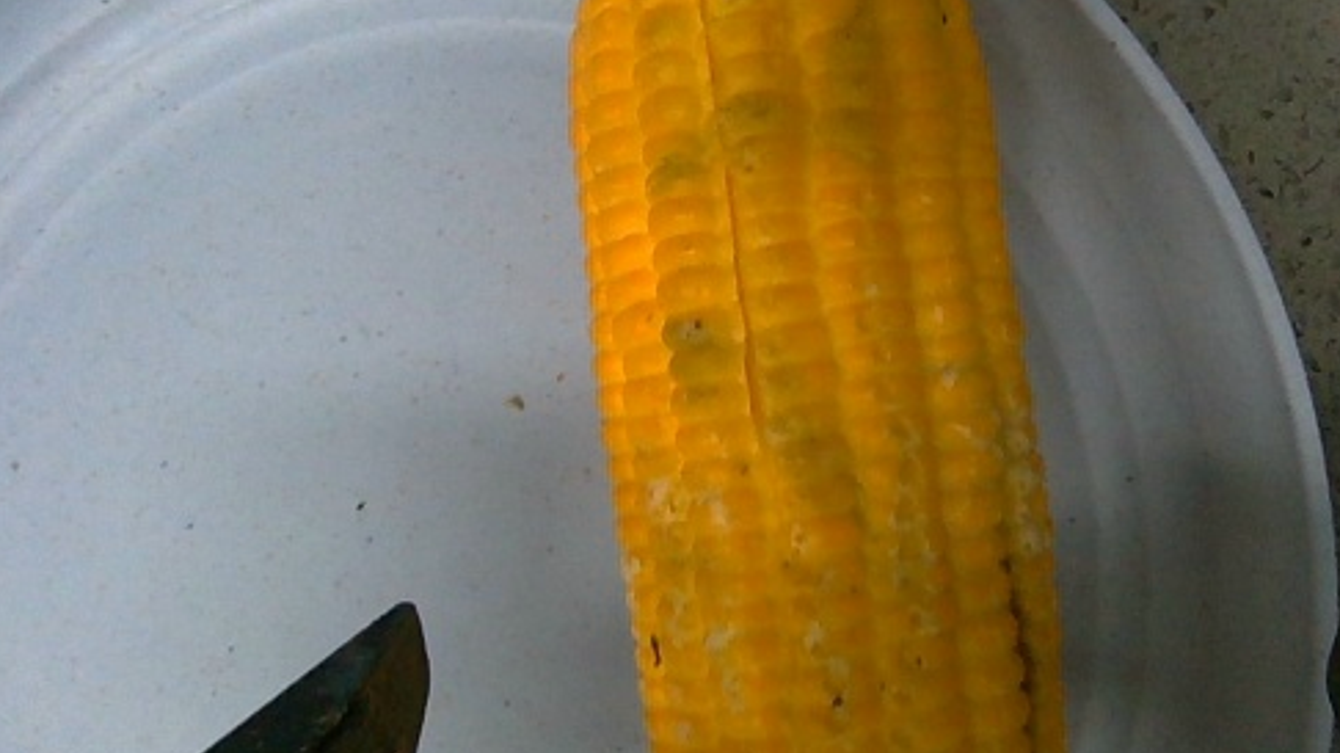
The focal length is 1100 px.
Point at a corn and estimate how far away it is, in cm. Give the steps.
Location: (831, 497)
Edge pixels: (612, 489), (1032, 430)
Span in the image = √((1032 − 612)² + (489 − 430)²) = 424 px
Actual span ≈ 4.3 cm
Distance = focal length × actual span ÷ span in the image = 1100 × 4.3 ÷ 424 = 11.2 cm
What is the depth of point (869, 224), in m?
0.10
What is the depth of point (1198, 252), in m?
0.12
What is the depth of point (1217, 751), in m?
0.13
